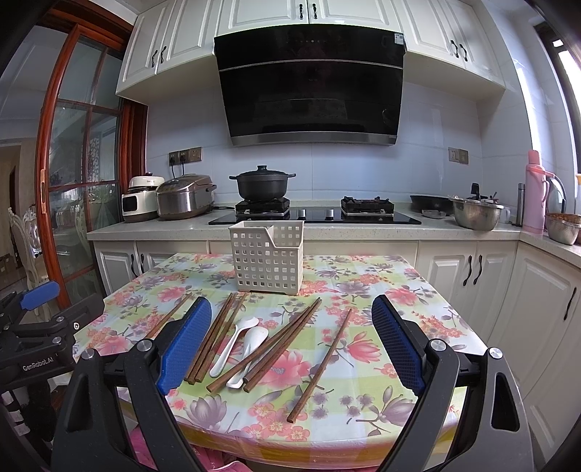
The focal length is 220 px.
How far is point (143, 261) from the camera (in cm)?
83.4
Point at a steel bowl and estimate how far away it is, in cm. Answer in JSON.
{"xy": [475, 215], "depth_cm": 62.5}
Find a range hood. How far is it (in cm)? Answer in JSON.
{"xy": [293, 82], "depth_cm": 89.0}
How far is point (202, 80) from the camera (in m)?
1.027
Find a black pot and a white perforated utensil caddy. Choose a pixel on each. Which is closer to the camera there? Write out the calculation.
Black pot: at (261, 184), depth: about 91.0 cm
White perforated utensil caddy: at (267, 249), depth: about 45.7 cm
Compare the depths: 45.7 < 91.0
Answer: white perforated utensil caddy
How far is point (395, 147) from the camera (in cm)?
114.4
